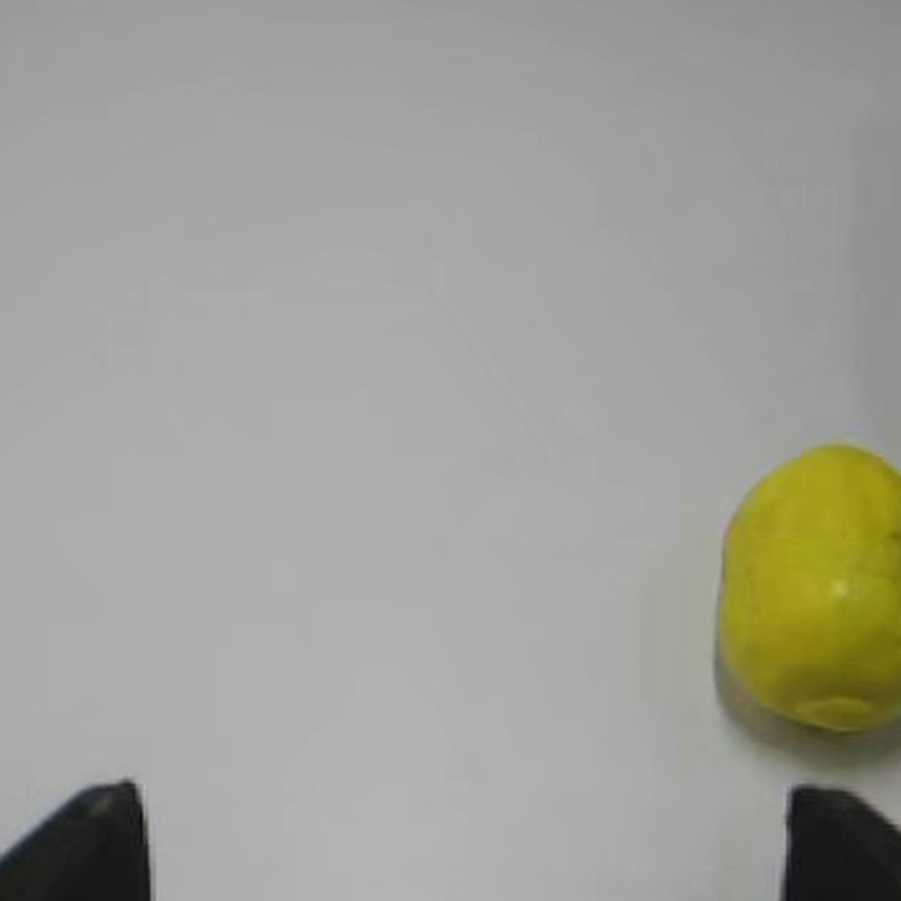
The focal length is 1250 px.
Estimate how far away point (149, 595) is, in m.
0.433
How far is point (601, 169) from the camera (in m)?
0.559
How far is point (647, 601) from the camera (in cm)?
41.8
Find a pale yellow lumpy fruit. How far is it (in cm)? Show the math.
Location: (835, 588)
Opposite edges: (826, 731), (848, 446)
Span in pixels = sqrt((848 - 826)^2 + (731 - 446)^2) = 286 px
Real span ≈ 8.5 cm
Distance = focal length * real span / span in pixels = 1250 * 8.5 / 286 = 37.2 cm
